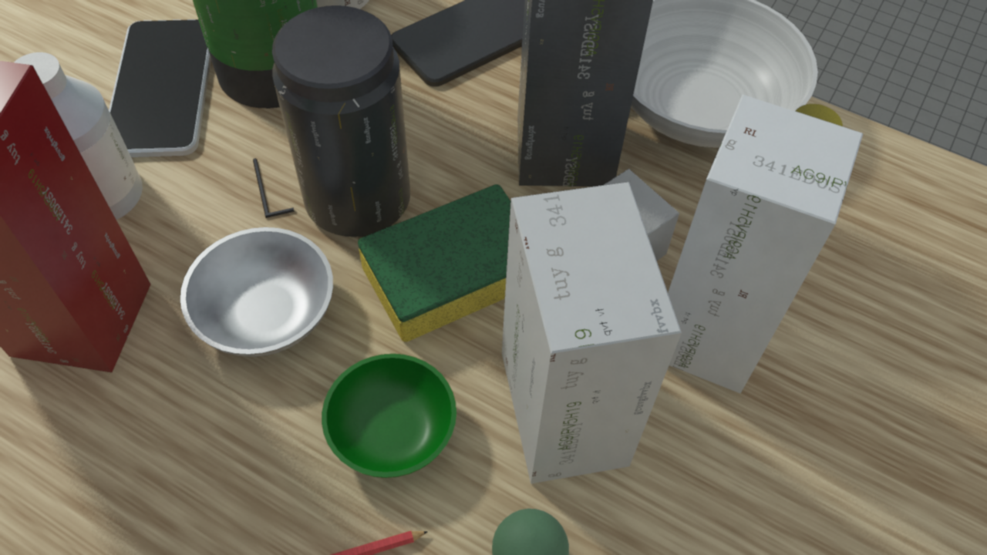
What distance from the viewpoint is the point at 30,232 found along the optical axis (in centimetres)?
46.7

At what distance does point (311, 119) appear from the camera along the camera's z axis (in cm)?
53.9

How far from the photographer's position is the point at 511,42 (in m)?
0.743

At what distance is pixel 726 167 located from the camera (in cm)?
44.6

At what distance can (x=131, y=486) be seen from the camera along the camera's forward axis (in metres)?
0.538

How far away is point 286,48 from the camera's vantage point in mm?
534

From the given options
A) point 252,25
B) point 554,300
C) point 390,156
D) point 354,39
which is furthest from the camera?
point 252,25

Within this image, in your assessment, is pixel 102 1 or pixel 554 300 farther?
pixel 102 1

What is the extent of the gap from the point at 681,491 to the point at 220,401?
0.951ft

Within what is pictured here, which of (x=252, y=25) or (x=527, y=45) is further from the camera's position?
(x=252, y=25)

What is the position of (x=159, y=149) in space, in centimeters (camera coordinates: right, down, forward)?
(-24.8, -9.5, 67.3)

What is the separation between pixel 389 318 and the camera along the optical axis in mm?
605

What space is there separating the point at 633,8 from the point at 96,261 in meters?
0.351

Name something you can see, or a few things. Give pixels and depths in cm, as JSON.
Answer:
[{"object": "bowl", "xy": [389, 415], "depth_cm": 56.2}, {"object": "jar", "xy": [344, 118], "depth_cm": 53.6}]

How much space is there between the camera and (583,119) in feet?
2.005

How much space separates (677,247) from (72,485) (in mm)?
420

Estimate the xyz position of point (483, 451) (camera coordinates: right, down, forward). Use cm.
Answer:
(-0.6, 10.7, 55.5)

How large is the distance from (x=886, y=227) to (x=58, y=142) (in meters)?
0.546
